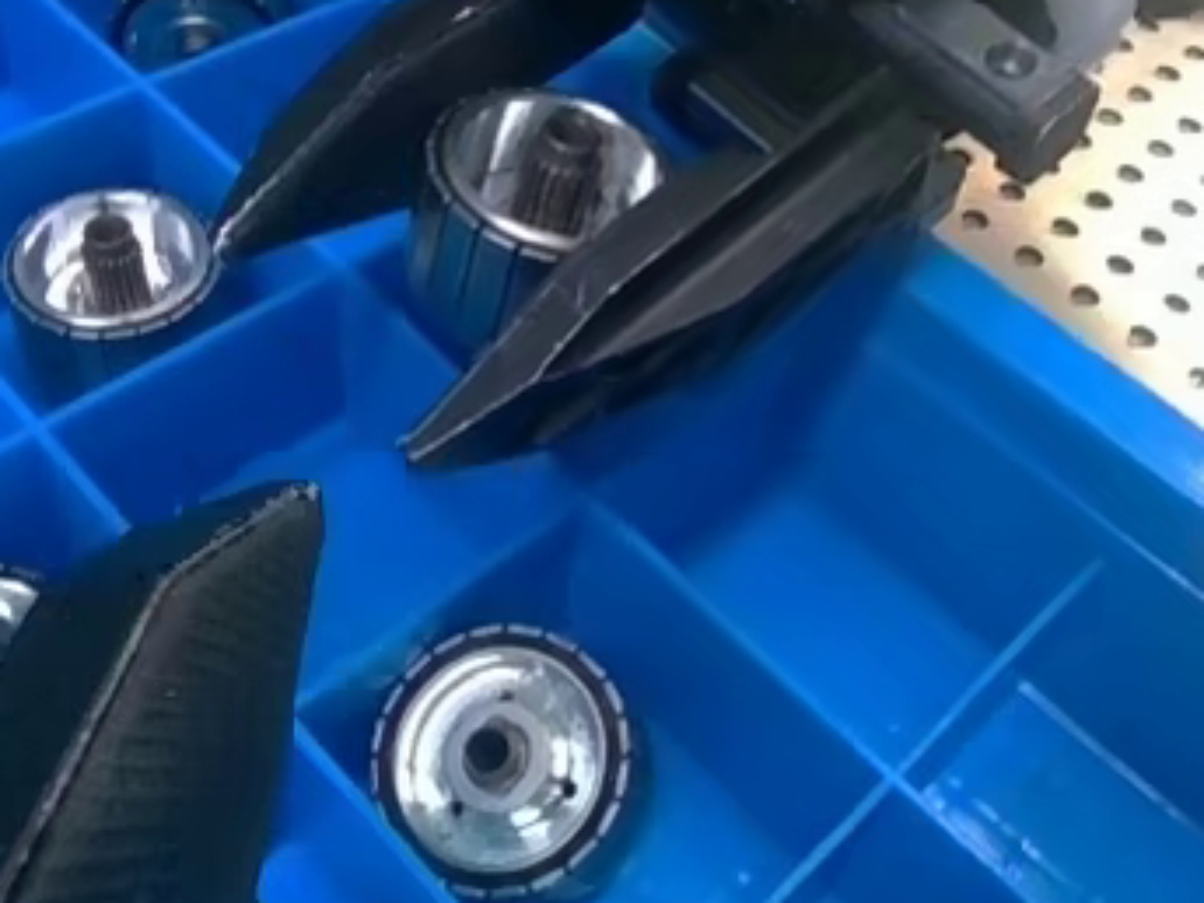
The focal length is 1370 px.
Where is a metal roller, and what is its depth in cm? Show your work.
Location: (533, 169)
Endpoints: (411, 279), (602, 105)
Size in the image = √((602 - 411)² + (279 - 105)²) = 258 px
Physical size ≈ 3.5 cm
Depth = focal length · physical size / size in the image = 1370 · 3.5 / 258 = 18.6 cm
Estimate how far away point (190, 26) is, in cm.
26.0
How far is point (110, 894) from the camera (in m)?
0.07
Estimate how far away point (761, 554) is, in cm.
22.7
